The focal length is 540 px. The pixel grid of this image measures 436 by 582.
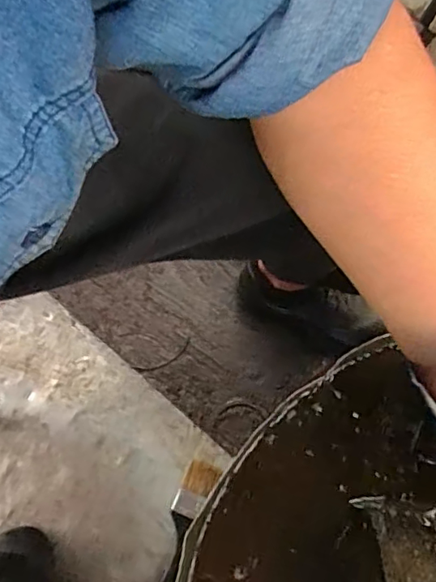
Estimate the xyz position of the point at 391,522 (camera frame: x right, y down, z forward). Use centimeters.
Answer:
(12.9, 17.2, 39.2)

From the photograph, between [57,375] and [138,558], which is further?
[57,375]

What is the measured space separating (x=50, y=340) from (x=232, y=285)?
0.955ft

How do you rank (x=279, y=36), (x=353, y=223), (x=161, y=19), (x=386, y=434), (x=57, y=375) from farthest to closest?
(x=57, y=375), (x=386, y=434), (x=353, y=223), (x=279, y=36), (x=161, y=19)

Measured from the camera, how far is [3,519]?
775mm

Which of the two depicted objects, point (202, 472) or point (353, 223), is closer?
point (353, 223)

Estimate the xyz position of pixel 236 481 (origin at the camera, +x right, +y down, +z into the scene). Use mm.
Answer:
(17, 171, 480)

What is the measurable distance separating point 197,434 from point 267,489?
1.049 feet

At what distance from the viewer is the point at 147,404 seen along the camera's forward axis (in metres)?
0.802

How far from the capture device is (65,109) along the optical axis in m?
0.237

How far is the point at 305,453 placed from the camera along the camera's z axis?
1.580ft

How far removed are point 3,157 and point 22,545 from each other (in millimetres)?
639

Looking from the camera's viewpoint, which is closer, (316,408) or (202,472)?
(316,408)

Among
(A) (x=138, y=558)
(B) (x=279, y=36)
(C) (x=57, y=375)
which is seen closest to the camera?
(B) (x=279, y=36)

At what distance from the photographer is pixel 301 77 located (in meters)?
0.241

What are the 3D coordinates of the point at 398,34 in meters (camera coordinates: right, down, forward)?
(0.083, -0.117, 0.246)

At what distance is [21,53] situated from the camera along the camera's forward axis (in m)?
0.208

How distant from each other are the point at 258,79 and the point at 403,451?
364 millimetres

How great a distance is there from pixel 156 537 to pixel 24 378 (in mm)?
305

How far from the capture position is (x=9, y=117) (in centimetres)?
22.2

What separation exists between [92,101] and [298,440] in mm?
352

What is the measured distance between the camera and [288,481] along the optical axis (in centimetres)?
47.6

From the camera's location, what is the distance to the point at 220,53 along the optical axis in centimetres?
22.3
